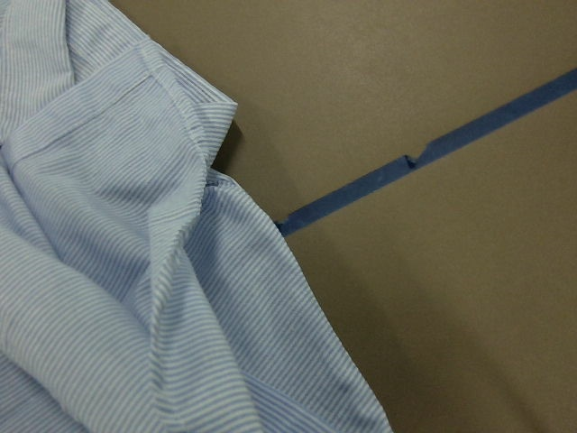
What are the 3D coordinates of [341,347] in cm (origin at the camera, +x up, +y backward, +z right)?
(-5.9, -18.5, 2.3)

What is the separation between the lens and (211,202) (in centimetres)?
21.6

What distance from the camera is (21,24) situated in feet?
0.90

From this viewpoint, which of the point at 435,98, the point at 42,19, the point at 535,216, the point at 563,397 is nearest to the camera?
the point at 563,397

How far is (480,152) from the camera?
0.21 meters

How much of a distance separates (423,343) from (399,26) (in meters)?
0.17

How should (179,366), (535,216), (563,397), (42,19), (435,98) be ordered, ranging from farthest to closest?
(42,19) → (435,98) → (535,216) → (563,397) → (179,366)

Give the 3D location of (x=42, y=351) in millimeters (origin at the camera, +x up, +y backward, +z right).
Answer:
(-53, -162, -96)

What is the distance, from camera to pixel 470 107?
21.2 centimetres

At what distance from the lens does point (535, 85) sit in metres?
0.21

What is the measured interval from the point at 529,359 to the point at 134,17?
0.29m

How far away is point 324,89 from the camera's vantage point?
22.9cm

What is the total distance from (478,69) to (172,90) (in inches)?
6.45

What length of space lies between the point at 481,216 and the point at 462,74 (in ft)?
0.25

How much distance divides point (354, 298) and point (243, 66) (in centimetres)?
14.5

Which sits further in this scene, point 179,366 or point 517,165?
point 517,165

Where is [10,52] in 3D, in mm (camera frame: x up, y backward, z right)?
(107, -273, -184)

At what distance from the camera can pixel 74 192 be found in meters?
0.23

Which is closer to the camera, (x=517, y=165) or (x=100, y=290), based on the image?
(x=100, y=290)

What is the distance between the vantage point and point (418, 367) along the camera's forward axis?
188 millimetres

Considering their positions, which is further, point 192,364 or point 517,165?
point 517,165

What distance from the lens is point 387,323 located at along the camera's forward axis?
19.4cm

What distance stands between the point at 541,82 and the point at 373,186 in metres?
0.10
